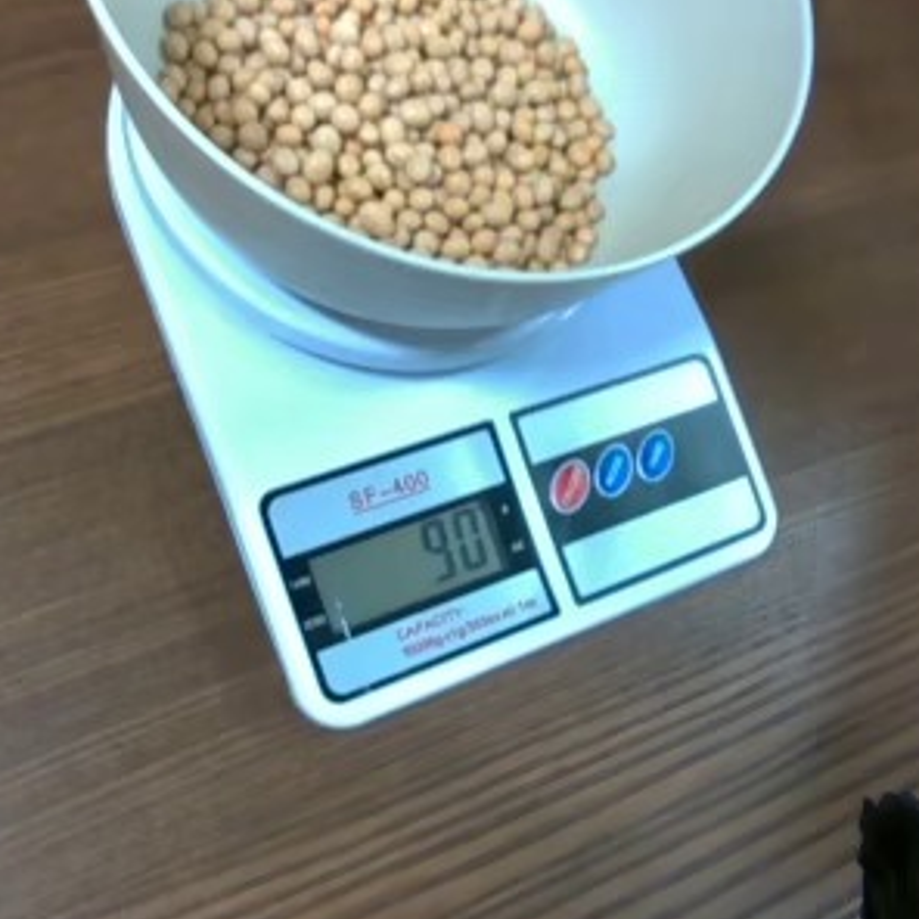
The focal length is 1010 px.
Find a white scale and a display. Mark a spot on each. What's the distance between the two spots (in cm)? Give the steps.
White scale: pixel (492, 485), depth: about 26.8 cm
Display: pixel (380, 575), depth: about 25.5 cm
Offset in the image plane: about 3.7 cm
Depth offset = 26.8 - 25.5 = 1.3 cm
Distance = sqrt(offset in the image plane^2 + depth offset^2) = sqrt(3.7^2 + 1.3^2) = 3.9 cm
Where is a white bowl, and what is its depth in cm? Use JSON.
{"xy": [678, 1], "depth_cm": 26.3}
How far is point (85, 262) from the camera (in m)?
0.278
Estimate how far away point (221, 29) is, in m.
0.250
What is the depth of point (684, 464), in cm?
28.7
